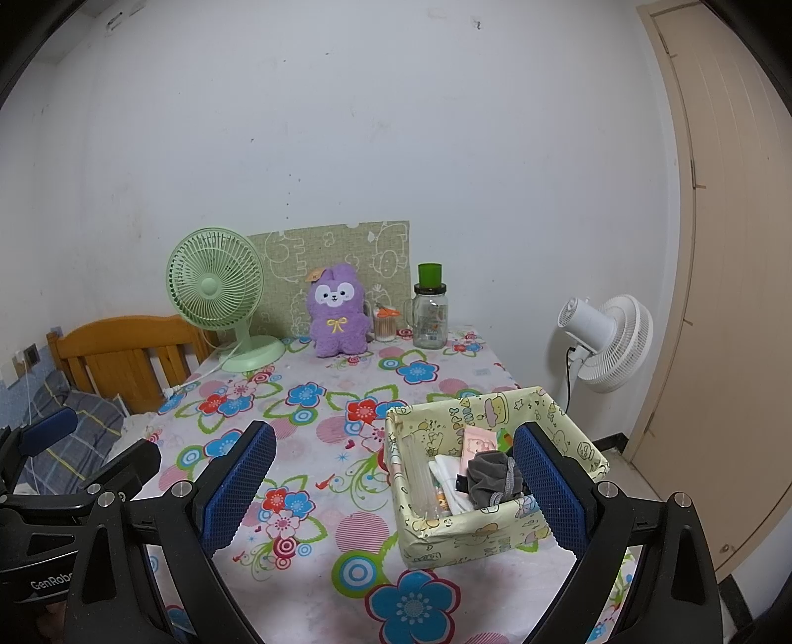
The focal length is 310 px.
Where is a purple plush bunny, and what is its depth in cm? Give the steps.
Location: (338, 311)
Edges: (308, 314), (364, 307)
Apparent size = √((364 − 308)² + (314 − 307)²) = 56 px
True size ≈ 13.0 cm
Distance = focal length × true size ÷ apparent size = 310 × 13.0 ÷ 56 = 72.0 cm
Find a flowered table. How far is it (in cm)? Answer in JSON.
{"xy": [317, 446], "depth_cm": 40.9}
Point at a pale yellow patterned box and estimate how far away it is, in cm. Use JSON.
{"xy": [462, 542], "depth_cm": 20.2}
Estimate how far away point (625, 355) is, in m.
0.579
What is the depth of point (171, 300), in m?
0.507
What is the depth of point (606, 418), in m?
1.066
